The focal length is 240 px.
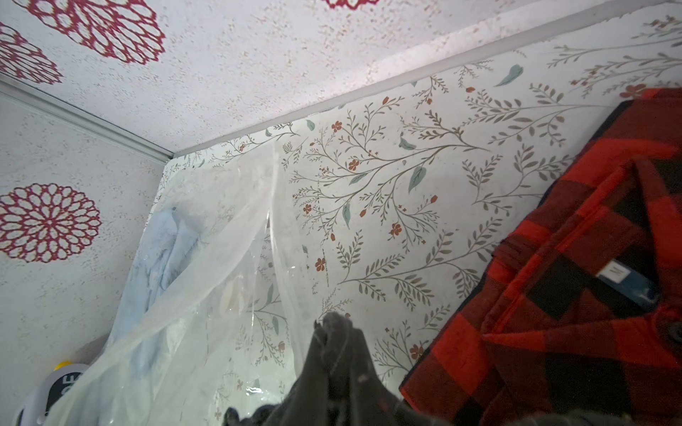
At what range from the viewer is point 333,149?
0.358 metres

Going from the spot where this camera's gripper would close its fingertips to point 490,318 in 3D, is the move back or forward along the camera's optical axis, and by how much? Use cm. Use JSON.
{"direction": "forward", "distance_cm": 7.6}

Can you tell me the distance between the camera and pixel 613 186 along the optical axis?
0.164m

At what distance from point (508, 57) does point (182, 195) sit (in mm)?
662

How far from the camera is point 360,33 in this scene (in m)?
0.318

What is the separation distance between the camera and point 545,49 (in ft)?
0.788

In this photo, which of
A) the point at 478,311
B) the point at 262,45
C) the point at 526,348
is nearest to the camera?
the point at 526,348

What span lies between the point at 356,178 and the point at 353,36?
179 mm

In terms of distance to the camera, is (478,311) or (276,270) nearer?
(478,311)

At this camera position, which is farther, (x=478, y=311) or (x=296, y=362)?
(x=296, y=362)

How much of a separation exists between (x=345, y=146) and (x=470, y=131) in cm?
15.9

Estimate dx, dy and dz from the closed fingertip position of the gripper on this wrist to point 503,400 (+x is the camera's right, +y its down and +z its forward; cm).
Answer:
(11.2, 7.2, 6.7)

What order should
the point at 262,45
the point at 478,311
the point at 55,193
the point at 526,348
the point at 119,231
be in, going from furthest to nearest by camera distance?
1. the point at 119,231
2. the point at 55,193
3. the point at 262,45
4. the point at 478,311
5. the point at 526,348

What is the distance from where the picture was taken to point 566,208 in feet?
0.589

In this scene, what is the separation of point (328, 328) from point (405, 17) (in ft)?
1.114

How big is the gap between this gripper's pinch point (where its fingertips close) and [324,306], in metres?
0.208

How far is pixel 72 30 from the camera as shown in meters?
0.370

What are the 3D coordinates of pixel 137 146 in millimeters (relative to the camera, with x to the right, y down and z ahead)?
(-572, -166, 678)

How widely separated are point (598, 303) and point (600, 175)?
0.085m

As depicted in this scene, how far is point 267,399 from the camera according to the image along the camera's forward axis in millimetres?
293

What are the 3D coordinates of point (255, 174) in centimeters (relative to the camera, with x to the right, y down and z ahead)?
(-15.4, -6.0, 44.5)

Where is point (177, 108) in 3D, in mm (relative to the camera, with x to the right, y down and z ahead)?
(-355, -206, 527)

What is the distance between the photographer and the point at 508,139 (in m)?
0.236

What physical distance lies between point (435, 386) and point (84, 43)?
652mm

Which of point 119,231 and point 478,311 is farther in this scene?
point 119,231

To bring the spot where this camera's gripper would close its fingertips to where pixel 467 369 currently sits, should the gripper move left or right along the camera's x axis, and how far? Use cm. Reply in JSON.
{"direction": "right", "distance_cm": 9.0}

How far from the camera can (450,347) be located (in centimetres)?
17.4
